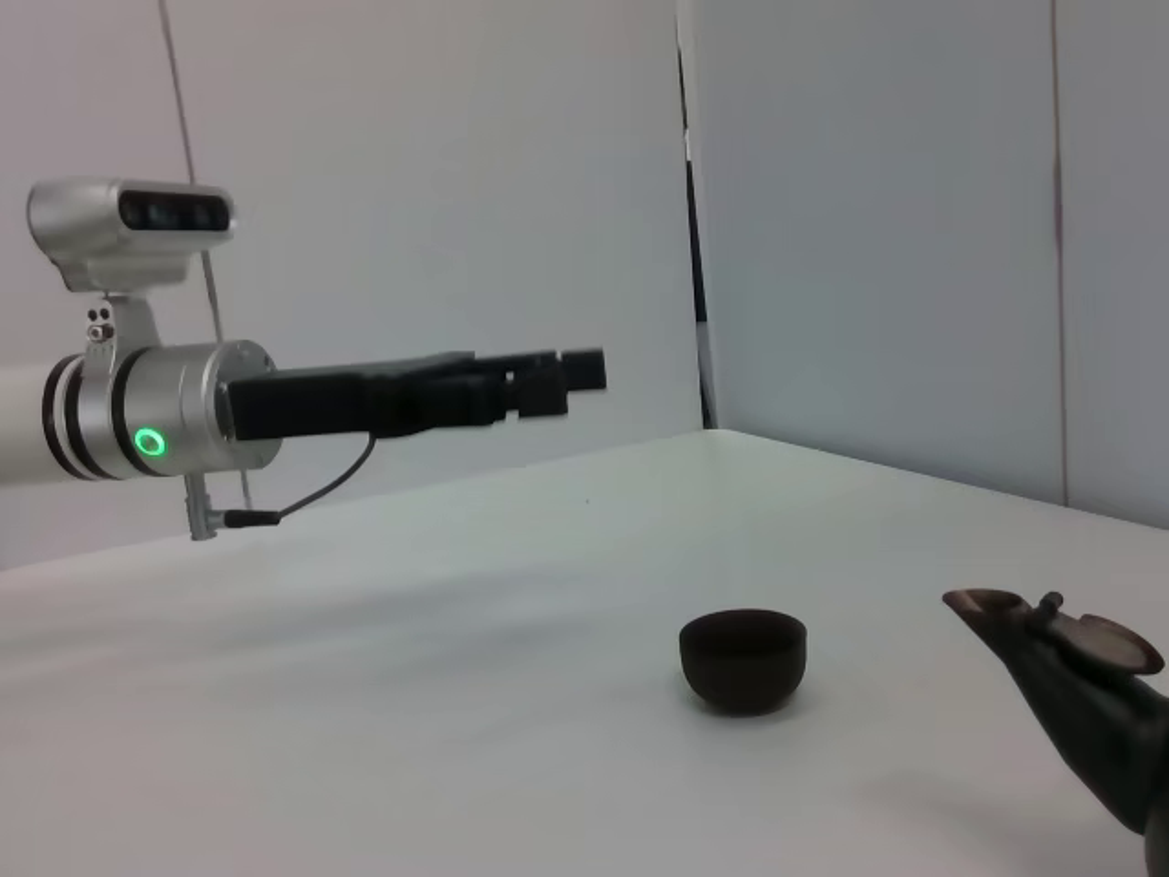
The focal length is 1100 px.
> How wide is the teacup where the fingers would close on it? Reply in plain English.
I'd put it at 4.8 centimeters.
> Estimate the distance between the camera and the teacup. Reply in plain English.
Estimated at 42.7 centimeters.
